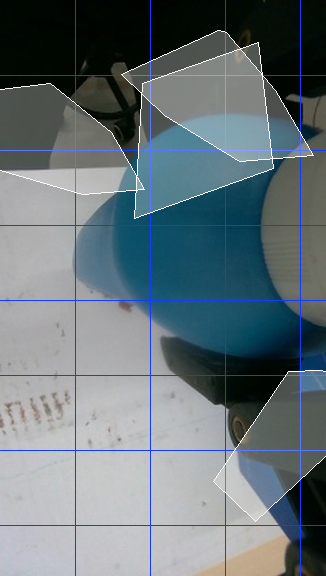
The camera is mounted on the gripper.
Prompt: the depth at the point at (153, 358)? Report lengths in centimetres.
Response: 33.6 centimeters

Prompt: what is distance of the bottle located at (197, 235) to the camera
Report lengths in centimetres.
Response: 6.3 centimeters

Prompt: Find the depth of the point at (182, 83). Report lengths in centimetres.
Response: 39.7 centimeters

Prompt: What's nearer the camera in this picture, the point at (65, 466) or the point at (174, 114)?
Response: the point at (65, 466)

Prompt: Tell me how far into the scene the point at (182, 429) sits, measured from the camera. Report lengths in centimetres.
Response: 35.3 centimeters

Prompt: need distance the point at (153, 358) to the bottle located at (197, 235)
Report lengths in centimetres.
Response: 28.9 centimeters

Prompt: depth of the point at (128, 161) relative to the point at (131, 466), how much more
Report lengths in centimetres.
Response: 53.1 centimeters

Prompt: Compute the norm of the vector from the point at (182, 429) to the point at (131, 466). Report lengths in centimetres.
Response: 7.2 centimeters

